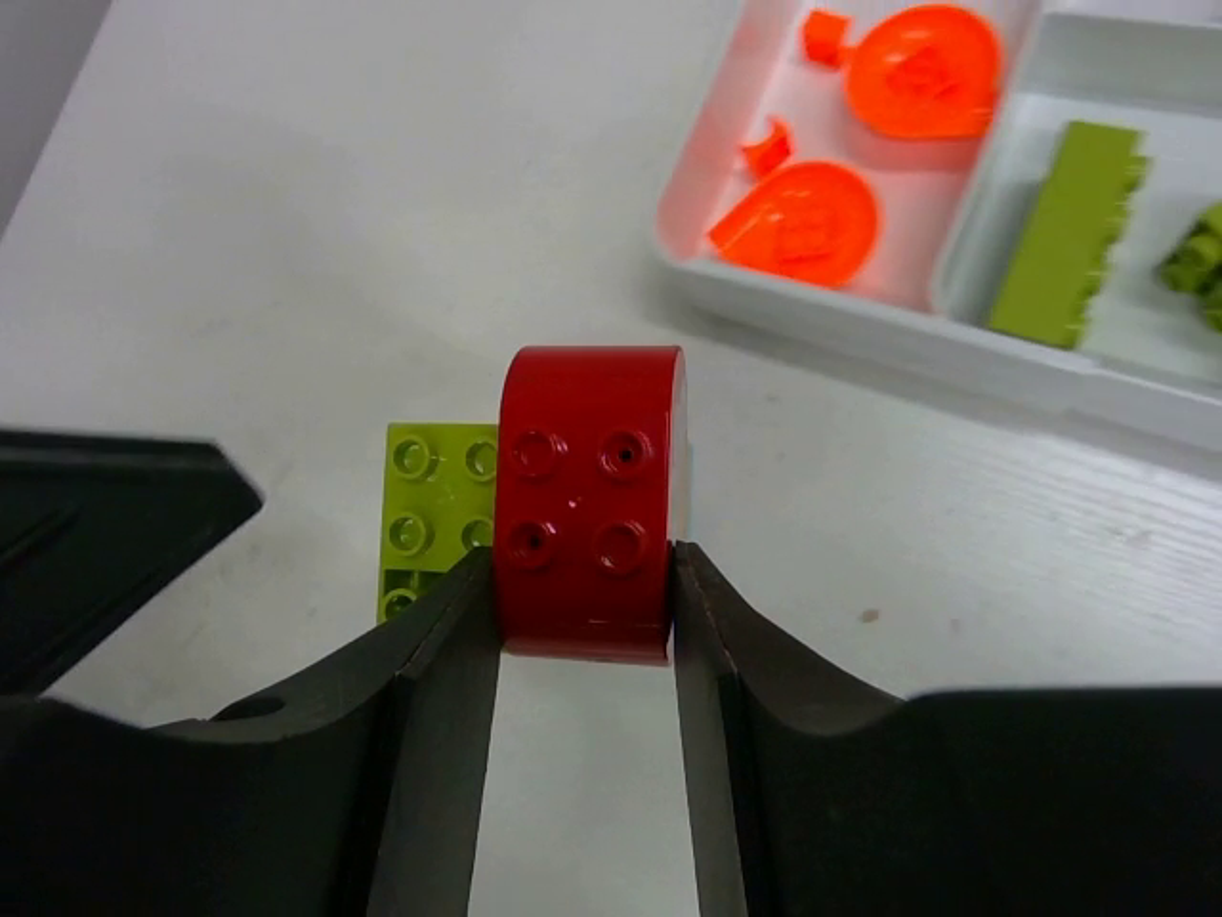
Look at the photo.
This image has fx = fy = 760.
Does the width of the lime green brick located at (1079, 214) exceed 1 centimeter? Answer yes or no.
yes

